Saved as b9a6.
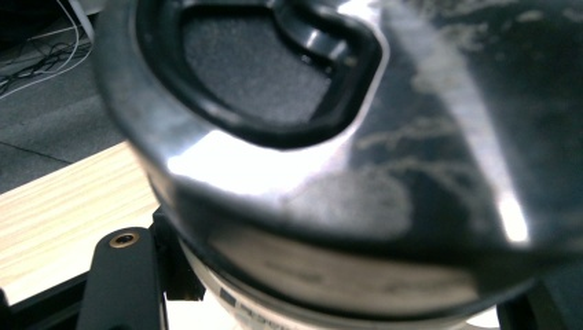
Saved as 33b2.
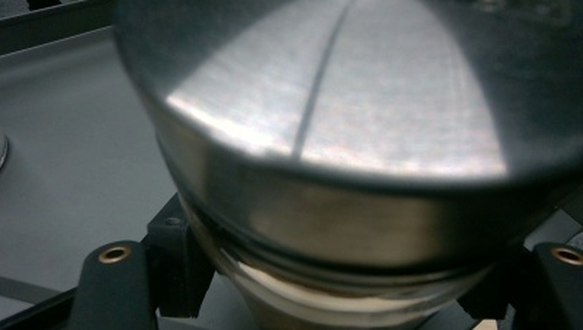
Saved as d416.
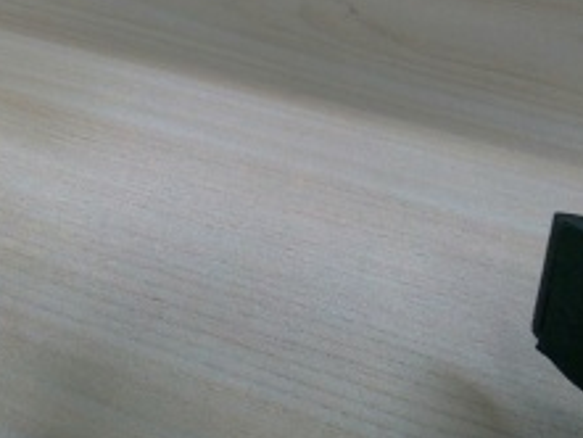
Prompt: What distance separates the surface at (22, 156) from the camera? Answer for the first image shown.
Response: approximately 120 cm

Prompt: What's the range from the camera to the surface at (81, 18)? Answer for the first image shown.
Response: approximately 147 cm

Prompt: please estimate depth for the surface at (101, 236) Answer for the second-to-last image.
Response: approximately 17 cm

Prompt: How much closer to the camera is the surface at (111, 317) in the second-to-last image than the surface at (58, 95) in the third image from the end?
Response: 141 cm

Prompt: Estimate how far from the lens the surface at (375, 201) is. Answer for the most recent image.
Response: approximately 17 cm

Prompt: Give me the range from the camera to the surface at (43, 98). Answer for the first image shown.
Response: approximately 145 cm

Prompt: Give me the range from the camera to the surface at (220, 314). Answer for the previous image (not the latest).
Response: approximately 14 cm

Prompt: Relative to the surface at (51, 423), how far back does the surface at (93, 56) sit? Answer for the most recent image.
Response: approximately 7 cm

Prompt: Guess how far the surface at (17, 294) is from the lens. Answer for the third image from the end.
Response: approximately 26 cm

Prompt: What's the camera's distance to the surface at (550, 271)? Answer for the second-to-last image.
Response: approximately 6 cm

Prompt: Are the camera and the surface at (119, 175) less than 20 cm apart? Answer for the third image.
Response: yes

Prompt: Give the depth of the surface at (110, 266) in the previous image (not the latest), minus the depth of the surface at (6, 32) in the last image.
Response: -14 cm

